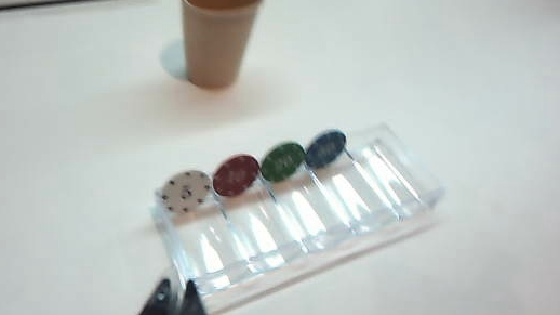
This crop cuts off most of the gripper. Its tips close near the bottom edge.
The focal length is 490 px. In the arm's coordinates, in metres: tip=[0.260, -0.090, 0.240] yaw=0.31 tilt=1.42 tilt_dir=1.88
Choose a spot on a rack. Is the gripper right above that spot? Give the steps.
Rack: at (301, 215)
Going straight down, the gripper lands: below the picture
Offset right in the picture ≈ 0.072 m
Offset up in the picture ≈ 0.188 m
Picture right, in the arm's axes = (cos(yaw), sin(yaw)) = (cos(0.31), sin(0.31)) = (0.952, 0.305)
Picture up, in the arm's axes = (-sin(yaw), cos(yaw)) = (-0.305, 0.952)
Move = offset right × picture right + offset up × picture up = 0.072 × (0.952, 0.305) + 0.188 × (-0.305, 0.952) = (0.011, 0.201) m
Target = tip + move = (0.260, -0.090) + (0.011, 0.201) = (0.271, 0.111) m
Distance to move = √(0.011² + 0.201²) = 0.201 m
Lined up (within 0.02 m)? 0.201 ≥ 0.02, so no
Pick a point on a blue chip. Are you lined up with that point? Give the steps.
Blue chip: at (324, 148)
Going straight down, the gripper lands: below the picture
Offset right in the picture ≈ 0.092 m
Offset up in the picture ≈ 0.236 m
Picture right, in the arm's axes = (cos(yaw), sin(yaw)) = (cos(0.31), sin(0.31)) = (0.952, 0.305)
Picture up, in the arm's axes = (-sin(yaw), cos(yaw)) = (-0.305, 0.952)
Move = offset right × picture right + offset up × picture up = 0.092 × (0.952, 0.305) + 0.236 × (-0.305, 0.952) = (0.016, 0.253) m
Target = tip + move = (0.260, -0.090) + (0.016, 0.253) = (0.276, 0.163) m
Distance to move = √(0.016² + 0.253²) = 0.254 m
Lined up (within 0.02 m)? 0.254 ≥ 0.02, so no
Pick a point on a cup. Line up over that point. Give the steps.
Cup: at (220, 29)
Going straight down, the gripper lands: below the picture
Offset right in the picture ≈ 0.006 m
Offset up in the picture ≈ 0.311 m
Picture right, in the arm's axes = (cos(yaw), sin(yaw)) = (cos(0.31), sin(0.31)) = (0.952, 0.305)
Picture up, in the arm's axes = (-sin(yaw), cos(yaw)) = (-0.305, 0.952)
Move = offset right × picture right + offset up × picture up = 0.006 × (0.952, 0.305) + 0.311 × (-0.305, 0.952) = (-0.089, 0.298) m
Target = tip + move = (0.260, -0.090) + (-0.089, 0.298) = (0.171, 0.208) m
Distance to move = √((-0.089)² + 0.298²) = 0.311 m
Lined up before moving (within 0.02 m)? 0.311 ≥ 0.02, so no
